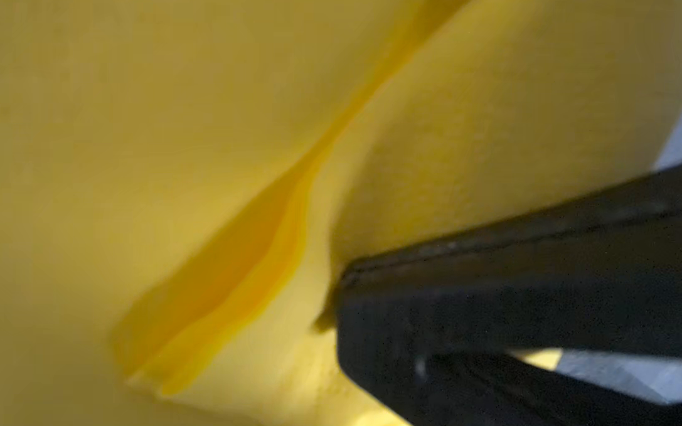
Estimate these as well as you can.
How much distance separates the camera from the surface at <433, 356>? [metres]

0.059

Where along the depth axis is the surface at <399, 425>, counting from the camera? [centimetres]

8.9

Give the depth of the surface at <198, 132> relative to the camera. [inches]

2.0

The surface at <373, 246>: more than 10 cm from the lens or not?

no

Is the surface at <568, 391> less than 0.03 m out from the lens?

no

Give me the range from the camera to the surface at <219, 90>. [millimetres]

50

